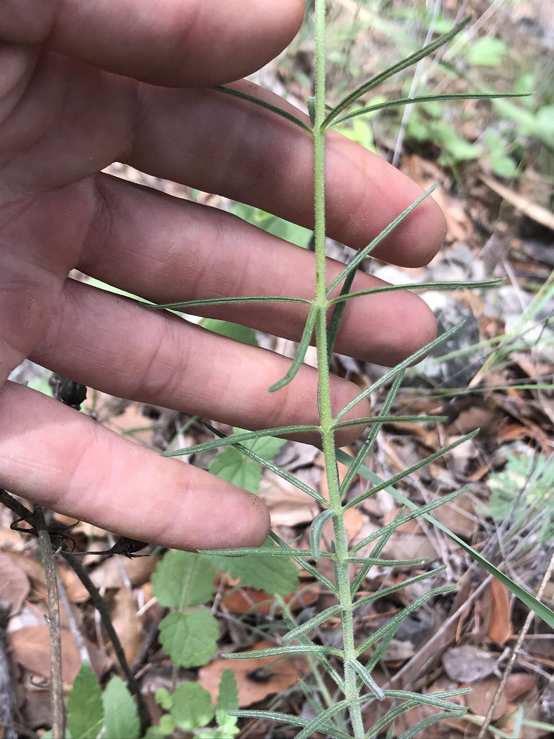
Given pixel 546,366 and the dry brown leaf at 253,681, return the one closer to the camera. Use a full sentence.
Of the dry brown leaf at 253,681 and pixel 546,366, the one nearer the lens is the dry brown leaf at 253,681.
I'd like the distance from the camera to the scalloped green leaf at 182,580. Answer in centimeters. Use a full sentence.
From the viewpoint of this photo, the scalloped green leaf at 182,580 is 25.9 cm away.
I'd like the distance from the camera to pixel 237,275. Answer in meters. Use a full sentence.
From where the picture was taken, pixel 237,275 is about 0.242 m away.
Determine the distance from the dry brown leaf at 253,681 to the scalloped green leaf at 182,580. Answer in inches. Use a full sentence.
The distance separating the dry brown leaf at 253,681 and the scalloped green leaf at 182,580 is roughly 2.1 in.
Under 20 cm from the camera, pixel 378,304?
No
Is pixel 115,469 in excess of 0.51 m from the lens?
No
